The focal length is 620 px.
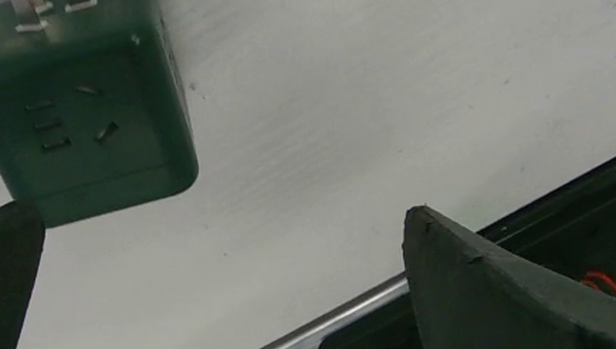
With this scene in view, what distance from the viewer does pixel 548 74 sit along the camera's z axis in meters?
0.267

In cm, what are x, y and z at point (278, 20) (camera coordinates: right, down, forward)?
(-1.1, -5.7, 22.4)

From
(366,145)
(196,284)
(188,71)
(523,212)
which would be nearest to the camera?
(188,71)

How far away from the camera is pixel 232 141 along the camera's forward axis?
0.249 metres

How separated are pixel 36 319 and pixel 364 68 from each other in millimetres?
189

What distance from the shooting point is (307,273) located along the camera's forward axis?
302mm

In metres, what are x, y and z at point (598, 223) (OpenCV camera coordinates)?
(0.142, 0.024, 0.321)

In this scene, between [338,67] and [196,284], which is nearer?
[338,67]

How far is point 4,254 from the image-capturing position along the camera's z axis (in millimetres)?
122

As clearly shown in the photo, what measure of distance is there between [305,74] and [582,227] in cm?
17.0

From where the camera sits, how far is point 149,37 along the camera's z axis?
0.528 ft

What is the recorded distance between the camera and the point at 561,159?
29.8 cm

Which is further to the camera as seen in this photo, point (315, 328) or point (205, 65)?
point (315, 328)

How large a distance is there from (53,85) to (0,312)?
6.5 cm

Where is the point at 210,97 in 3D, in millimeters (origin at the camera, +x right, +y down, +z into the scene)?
(-38, -30, 235)

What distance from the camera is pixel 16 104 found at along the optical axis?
15.8 centimetres

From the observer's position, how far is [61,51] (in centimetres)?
15.5

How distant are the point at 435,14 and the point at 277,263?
0.133 meters

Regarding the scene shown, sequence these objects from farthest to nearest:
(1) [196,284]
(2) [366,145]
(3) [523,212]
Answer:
1. (3) [523,212]
2. (1) [196,284]
3. (2) [366,145]

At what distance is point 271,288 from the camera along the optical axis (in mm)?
303

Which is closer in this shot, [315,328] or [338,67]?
[338,67]

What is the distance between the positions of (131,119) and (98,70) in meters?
0.017

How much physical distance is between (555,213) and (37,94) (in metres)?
0.254
